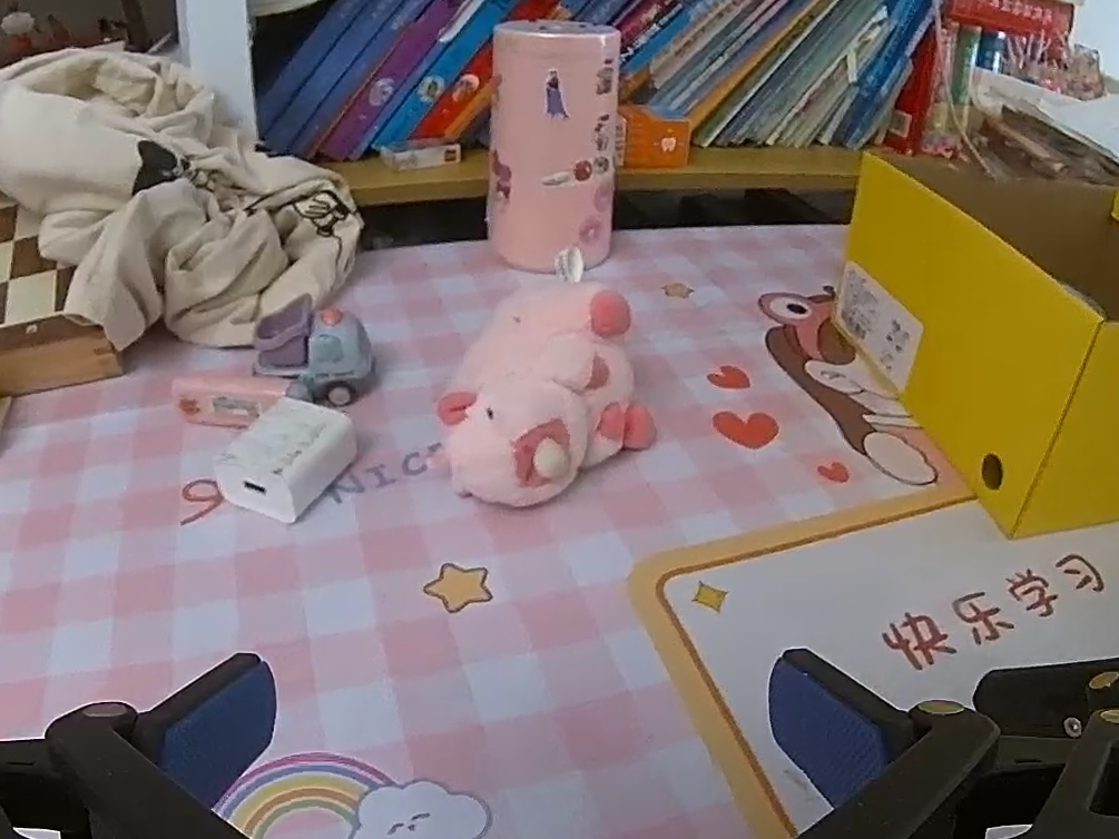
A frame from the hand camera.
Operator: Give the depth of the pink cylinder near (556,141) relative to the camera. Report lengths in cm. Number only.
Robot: 49.4
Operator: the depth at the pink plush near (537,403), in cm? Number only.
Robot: 33.0
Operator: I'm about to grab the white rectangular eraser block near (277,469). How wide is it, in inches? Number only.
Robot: 2.4
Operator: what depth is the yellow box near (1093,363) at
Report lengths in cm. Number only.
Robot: 28.5
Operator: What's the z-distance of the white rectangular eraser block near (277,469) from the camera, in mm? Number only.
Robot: 331
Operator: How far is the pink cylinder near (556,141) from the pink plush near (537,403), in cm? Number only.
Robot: 24.1
